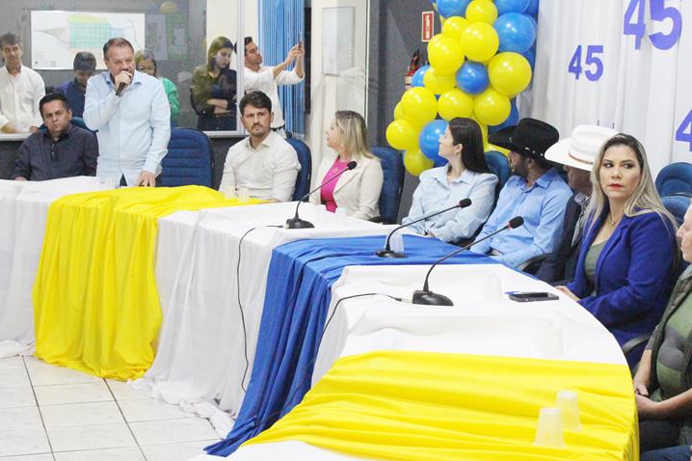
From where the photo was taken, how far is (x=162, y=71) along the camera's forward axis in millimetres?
7509

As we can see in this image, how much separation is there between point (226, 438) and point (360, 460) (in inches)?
74.6

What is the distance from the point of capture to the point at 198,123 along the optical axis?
7601 mm

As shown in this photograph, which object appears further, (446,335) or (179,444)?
(179,444)

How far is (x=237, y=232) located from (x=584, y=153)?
140 cm

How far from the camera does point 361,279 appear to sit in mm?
3278

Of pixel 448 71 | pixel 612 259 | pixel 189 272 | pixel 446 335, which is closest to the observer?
pixel 446 335

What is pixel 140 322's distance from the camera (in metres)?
4.73

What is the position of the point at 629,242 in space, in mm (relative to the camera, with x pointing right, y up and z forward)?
(944, -40, 3576)

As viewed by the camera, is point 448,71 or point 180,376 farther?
point 448,71

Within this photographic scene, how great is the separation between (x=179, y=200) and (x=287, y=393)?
1751mm

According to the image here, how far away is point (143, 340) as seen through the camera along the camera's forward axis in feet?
15.5

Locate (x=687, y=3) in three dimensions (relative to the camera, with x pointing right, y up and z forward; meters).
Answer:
(1.39, 0.93, 4.38)

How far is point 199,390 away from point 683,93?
234 centimetres

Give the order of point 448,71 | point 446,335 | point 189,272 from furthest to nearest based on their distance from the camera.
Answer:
1. point 448,71
2. point 189,272
3. point 446,335

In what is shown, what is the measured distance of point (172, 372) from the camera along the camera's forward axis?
15.0 feet

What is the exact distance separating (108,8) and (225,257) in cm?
363

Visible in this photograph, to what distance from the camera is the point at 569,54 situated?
538cm

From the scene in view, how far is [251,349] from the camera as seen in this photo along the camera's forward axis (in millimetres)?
4010

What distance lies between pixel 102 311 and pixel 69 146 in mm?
1559

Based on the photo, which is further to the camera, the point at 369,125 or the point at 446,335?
the point at 369,125

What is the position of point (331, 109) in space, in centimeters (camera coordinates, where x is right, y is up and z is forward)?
(-11, 89, 789)

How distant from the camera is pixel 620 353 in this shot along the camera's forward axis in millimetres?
2533
